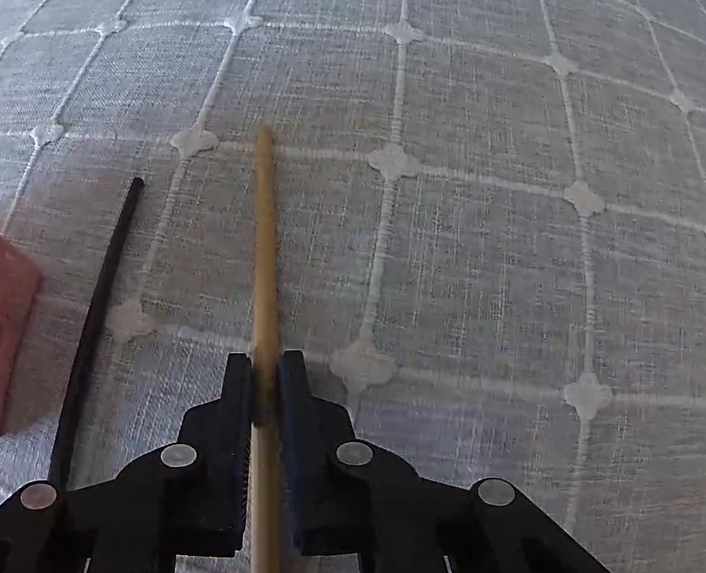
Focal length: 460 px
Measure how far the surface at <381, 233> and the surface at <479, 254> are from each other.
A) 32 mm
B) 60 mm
A)
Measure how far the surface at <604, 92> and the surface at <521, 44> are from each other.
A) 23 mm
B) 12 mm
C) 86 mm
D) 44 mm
D)
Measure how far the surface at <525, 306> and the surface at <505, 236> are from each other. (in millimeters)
24 mm
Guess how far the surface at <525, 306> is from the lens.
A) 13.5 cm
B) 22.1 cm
A)
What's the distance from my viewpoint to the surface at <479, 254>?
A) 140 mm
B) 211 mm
A)
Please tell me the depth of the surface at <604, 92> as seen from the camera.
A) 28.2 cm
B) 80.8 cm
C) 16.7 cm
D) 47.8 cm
C)
